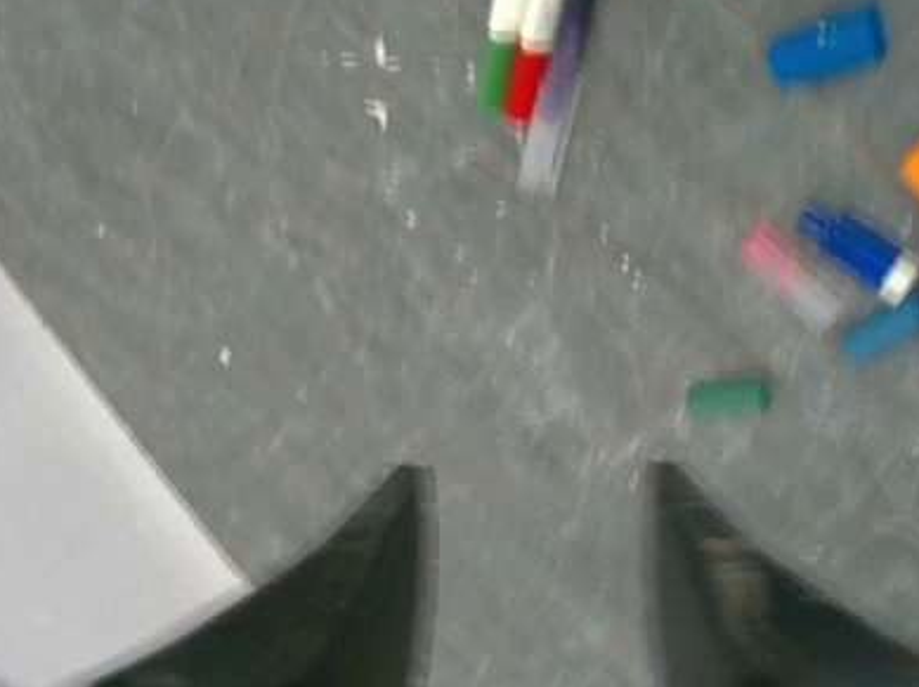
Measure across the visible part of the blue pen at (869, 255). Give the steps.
True size ~ 4.1 cm
Edges: (806, 208), (910, 286)
Apparent size = sqrt((910 - 806)**2 + (286 - 208)**2) = 130 px
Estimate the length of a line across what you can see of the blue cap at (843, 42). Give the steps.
True size ~ 3.2 cm
Edges: (772, 66), (884, 29)
Apparent size = sqrt((884 - 772)**2 + (66 - 29)**2) = 118 px
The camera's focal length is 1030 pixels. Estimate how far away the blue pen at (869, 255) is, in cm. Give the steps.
Depth = focal length * true size / apparent size = 1030 * 4.1 / 130 = 32.5 cm
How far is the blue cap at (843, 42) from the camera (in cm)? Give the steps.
Depth = focal length * true size / apparent size = 1030 * 3.2 / 118 = 27.9 cm
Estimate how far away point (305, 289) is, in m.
0.486
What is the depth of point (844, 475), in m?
0.373
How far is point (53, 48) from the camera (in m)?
0.500
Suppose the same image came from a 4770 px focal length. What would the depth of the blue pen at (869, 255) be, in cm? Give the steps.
Depth = focal length * true size / apparent size = 4770 * 4.1 / 130 = 150.4 cm
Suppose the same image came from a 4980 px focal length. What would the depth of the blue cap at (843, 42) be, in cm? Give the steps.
Depth = focal length * true size / apparent size = 4980 * 3.2 / 118 = 135.1 cm
